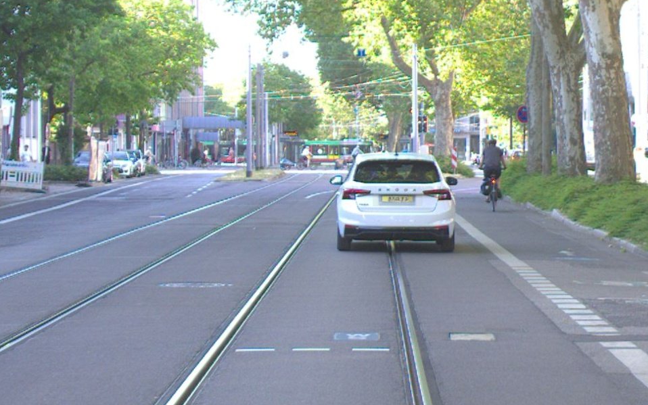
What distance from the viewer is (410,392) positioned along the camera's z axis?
1410cm

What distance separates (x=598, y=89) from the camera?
2365 inches

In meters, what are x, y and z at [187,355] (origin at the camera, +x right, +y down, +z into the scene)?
(-0.97, 1.08, 16.51)

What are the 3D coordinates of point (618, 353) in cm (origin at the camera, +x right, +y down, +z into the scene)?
(214, 110, 1683)

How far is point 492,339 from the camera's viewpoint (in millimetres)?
18060

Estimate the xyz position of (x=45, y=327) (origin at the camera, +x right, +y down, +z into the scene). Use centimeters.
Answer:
(-228, 102, 1907)

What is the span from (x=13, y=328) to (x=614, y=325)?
498 cm

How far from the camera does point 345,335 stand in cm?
1820

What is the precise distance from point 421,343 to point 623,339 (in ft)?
5.37

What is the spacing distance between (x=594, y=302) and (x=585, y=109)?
38.3m

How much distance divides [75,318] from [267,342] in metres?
2.73

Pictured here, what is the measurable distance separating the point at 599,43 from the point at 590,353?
44.3m

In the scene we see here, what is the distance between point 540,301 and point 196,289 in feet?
11.9

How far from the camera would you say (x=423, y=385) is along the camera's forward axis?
14660 mm

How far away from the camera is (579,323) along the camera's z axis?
19.7 metres

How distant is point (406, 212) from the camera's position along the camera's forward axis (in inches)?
1278

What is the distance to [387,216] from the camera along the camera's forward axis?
1280 inches

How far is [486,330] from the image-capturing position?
19037mm
